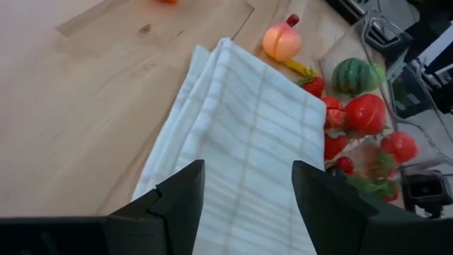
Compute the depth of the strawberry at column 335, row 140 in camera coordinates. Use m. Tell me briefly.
Maybe 0.291 meters.
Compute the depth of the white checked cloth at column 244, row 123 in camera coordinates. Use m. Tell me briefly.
Maybe 0.227 meters.
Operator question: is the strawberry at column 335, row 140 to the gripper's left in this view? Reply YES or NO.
NO
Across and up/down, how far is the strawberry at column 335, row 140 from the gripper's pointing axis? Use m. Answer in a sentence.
It's 0.126 meters right and 0.057 meters down in the gripper's frame.
